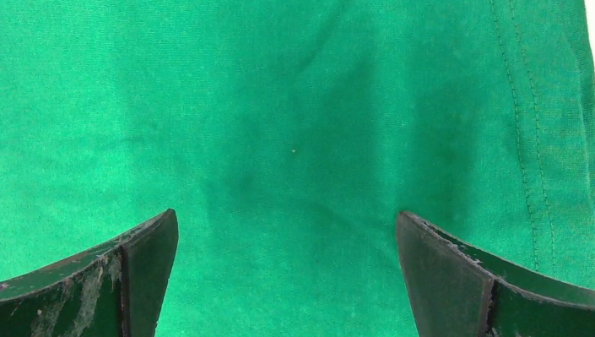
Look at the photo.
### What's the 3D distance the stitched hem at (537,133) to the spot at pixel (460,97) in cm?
3 centimeters

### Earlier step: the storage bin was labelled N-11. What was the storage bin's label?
N-11

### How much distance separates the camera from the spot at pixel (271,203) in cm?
17 centimeters

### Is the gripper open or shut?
The gripper is open.

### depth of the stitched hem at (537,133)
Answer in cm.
14 centimeters

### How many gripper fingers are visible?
Two fingers

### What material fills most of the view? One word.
Fabric

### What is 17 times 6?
102

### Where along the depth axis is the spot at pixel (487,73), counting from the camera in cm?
14 centimeters

